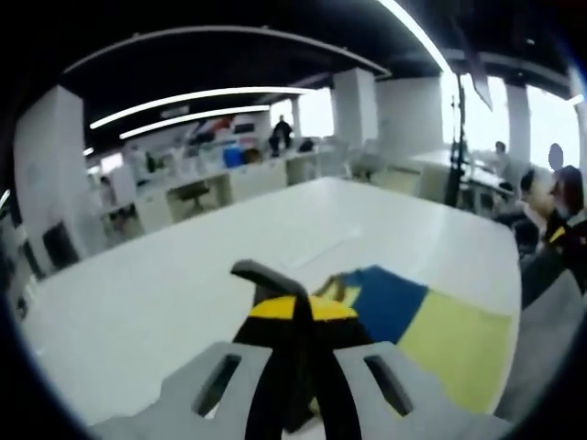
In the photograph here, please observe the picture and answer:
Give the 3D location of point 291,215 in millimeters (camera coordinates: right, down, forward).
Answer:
(-34, 2, 773)

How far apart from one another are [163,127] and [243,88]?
2990mm

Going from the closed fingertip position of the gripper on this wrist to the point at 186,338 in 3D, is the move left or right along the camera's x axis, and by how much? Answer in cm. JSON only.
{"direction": "left", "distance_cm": 21.9}

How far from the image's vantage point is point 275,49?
2693mm

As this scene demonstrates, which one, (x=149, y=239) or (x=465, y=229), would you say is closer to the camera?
(x=465, y=229)

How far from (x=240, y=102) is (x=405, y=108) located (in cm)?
504.4

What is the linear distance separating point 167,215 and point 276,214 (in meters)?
1.699

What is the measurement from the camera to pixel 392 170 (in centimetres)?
464.6

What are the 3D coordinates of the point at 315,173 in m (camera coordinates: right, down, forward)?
(0.189, -0.519, 2.395)

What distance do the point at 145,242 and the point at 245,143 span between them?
528.3 cm

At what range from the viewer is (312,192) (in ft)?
3.374

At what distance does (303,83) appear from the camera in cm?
478.7

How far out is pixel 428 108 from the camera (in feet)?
11.187

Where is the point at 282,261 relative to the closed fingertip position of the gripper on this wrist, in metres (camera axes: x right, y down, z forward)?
(-0.042, 0.073, 0.384)

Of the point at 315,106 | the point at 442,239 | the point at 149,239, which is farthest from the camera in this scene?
the point at 315,106

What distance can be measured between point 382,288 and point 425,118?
498.4 cm

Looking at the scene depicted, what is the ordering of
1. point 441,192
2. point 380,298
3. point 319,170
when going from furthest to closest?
point 319,170 > point 441,192 > point 380,298

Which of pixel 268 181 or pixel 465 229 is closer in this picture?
pixel 465 229

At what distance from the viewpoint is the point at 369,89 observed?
12.159ft

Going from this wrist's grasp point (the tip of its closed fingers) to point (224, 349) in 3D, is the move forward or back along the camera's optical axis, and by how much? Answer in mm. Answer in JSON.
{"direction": "back", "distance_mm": 71}

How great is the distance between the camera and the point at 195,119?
5.255 meters

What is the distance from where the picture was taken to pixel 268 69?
357.2 centimetres

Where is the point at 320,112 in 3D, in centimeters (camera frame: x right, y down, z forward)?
(61.4, -305.8, 520.8)

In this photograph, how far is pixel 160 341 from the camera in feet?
0.842

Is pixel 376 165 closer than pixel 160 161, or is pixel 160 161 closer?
pixel 376 165

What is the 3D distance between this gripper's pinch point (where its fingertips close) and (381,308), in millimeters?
284

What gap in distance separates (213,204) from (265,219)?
2840mm
